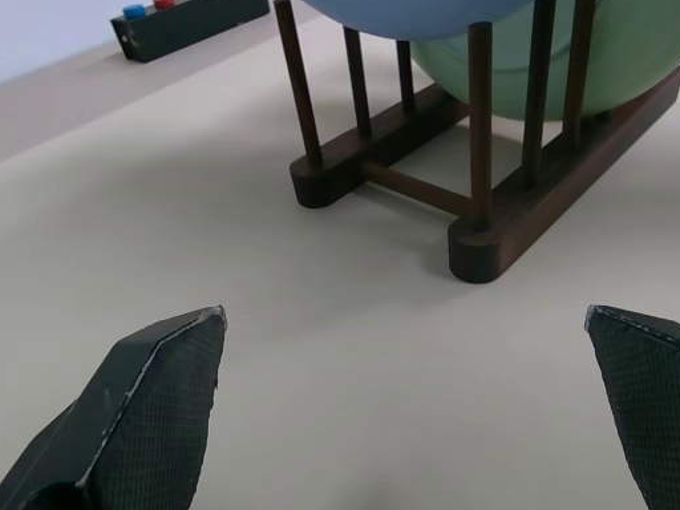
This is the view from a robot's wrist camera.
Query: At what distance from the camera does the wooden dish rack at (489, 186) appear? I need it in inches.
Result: The camera sees the wooden dish rack at (489, 186) at a depth of 8.2 in.
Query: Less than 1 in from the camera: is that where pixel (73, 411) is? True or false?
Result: false
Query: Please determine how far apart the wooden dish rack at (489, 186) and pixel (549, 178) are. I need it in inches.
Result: As the crow flies, the wooden dish rack at (489, 186) to pixel (549, 178) is 2.0 in.
